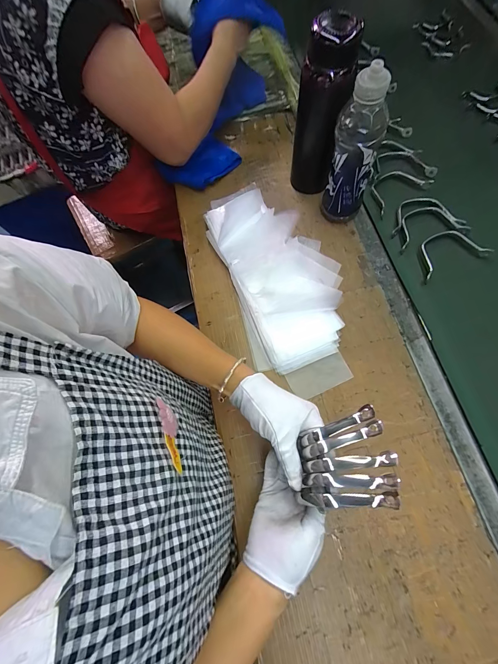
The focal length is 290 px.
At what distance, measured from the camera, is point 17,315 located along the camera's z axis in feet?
0.66

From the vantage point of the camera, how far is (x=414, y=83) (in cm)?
68.4

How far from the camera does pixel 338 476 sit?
0.954 feet

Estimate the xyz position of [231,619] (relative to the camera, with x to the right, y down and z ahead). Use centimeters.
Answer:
(-1.7, 28.9, 29.2)

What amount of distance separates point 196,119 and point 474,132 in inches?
23.04

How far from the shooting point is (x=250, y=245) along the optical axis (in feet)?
1.60

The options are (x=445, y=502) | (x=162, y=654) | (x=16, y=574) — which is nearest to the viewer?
(x=16, y=574)

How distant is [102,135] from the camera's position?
0.52 meters

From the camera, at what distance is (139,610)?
0.586 ft

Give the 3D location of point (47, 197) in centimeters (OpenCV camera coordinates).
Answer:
(-71.2, -47.9, 104.5)

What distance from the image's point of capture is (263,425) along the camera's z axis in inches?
12.70

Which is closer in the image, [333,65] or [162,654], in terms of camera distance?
[162,654]

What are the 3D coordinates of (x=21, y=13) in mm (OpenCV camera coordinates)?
(-282, -395, 368)

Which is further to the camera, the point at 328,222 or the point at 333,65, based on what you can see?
the point at 328,222

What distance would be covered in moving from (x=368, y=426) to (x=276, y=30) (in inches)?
36.59

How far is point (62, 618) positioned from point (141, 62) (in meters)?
0.62

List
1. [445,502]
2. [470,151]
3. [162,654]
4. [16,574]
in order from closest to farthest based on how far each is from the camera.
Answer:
[16,574]
[162,654]
[445,502]
[470,151]

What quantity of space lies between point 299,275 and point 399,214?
0.25 m

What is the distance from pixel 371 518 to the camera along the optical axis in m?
0.38

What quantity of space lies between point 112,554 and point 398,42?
3.882 ft

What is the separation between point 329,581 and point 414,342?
13.72 inches

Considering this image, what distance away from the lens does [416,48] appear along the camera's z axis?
711 millimetres

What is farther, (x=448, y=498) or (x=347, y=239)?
(x=347, y=239)
